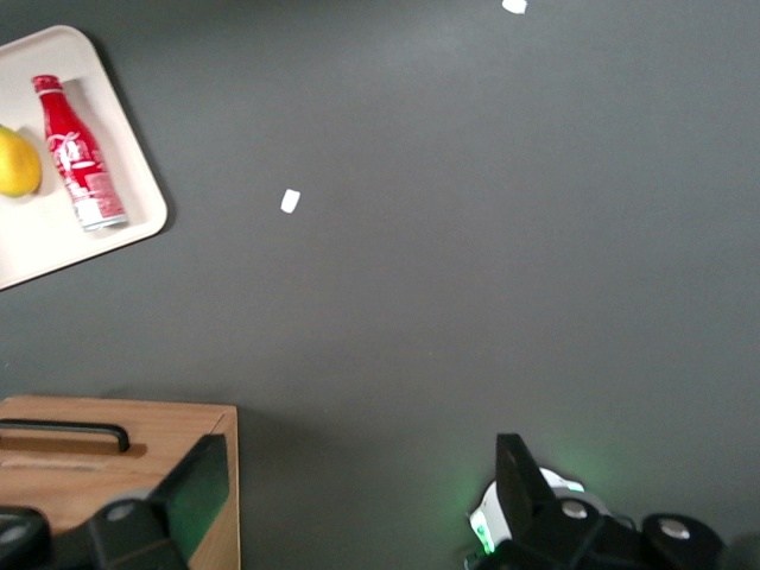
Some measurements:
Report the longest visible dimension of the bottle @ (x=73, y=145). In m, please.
Maybe 0.198 meters.
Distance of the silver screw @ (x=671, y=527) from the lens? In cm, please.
Its depth is about 8.8 centimeters.
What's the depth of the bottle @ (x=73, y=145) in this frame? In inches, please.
Looks like 22.5 inches.
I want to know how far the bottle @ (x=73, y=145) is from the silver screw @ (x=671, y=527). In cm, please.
It's about 69.8 centimeters.
